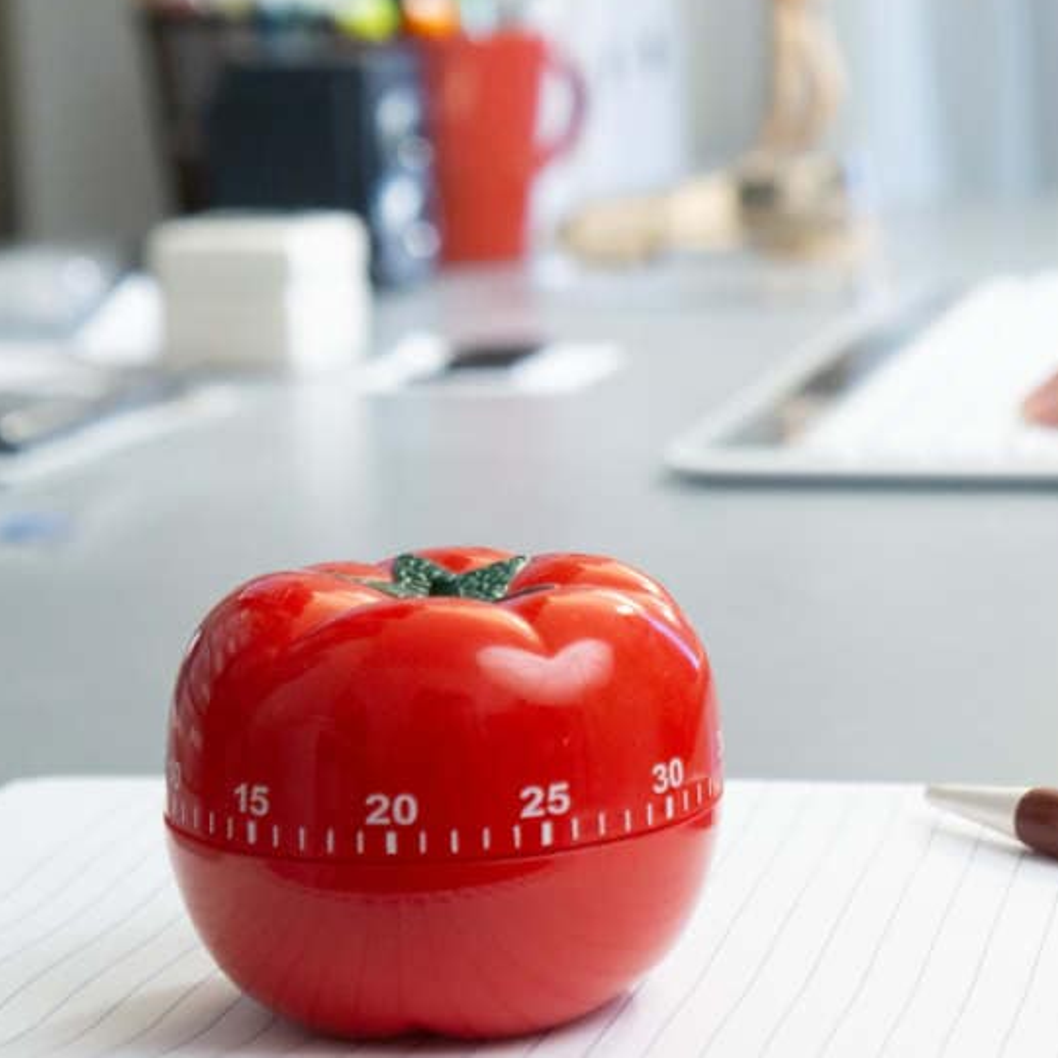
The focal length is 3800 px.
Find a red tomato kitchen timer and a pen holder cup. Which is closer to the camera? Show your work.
Red tomato kitchen timer: pixel (443, 788), depth ≈ 50.3 cm
Pen holder cup: pixel (496, 136), depth ≈ 141.6 cm
Depths: 50.3 < 141.6
Closer to the camera: red tomato kitchen timer
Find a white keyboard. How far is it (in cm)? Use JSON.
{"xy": [943, 390], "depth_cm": 102.0}
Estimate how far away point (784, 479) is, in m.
0.917
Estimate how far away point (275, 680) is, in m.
0.506
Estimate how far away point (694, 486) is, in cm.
92.0
